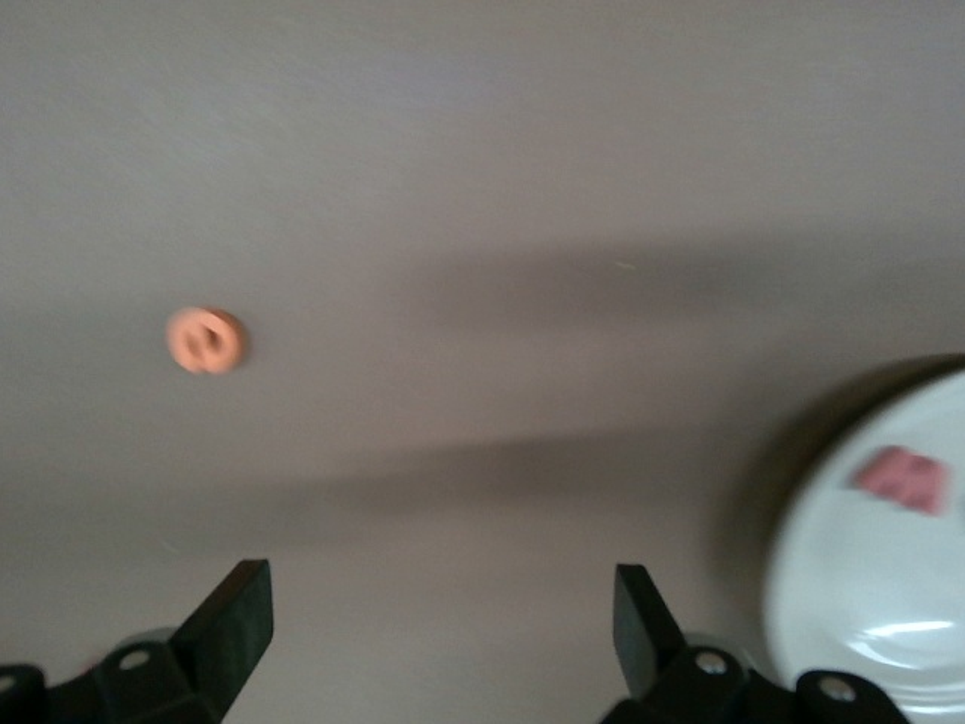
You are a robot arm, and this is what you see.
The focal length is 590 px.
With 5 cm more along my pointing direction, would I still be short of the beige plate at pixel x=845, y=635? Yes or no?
yes
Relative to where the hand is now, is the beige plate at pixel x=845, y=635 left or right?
Confirmed: right.
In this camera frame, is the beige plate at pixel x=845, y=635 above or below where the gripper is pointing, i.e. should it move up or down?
Down from the camera's view.
